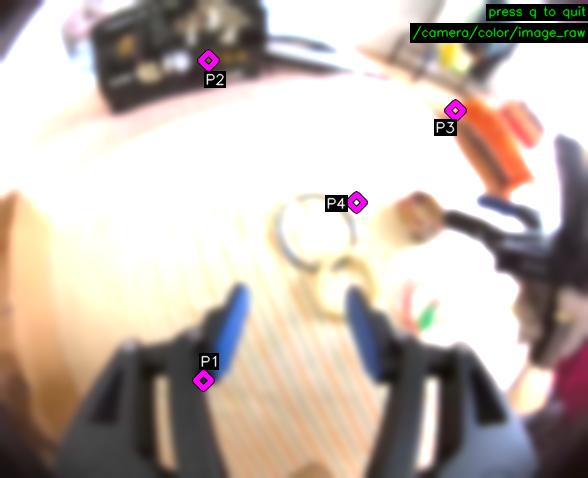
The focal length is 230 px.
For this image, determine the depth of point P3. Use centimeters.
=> 113.2cm
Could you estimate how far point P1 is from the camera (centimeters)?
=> 6.1cm
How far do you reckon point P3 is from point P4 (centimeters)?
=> 164.4cm
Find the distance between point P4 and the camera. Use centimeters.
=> 21.2cm
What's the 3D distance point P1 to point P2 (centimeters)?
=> 32.9cm
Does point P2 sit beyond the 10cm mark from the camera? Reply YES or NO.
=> YES
